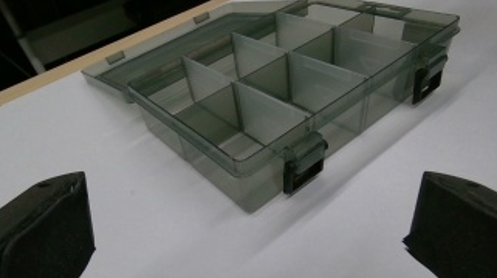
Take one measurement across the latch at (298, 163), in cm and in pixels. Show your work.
Physical span: about 2.8 cm
Endpoints: (283, 175), (325, 144)
Span in pixels = sqrt((325 - 283)^2 + (175 - 144)^2) = 52 px
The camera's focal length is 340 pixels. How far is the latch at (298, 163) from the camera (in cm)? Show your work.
Depth = focal length * physical span / span in pixels = 340 * 2.8 / 52 = 18.3 cm
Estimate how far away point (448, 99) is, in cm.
23.2
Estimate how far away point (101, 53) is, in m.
0.461
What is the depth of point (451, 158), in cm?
19.4
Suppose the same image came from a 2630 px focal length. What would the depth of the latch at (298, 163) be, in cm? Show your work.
Depth = focal length * physical span / span in pixels = 2630 * 2.8 / 52 = 141.6 cm
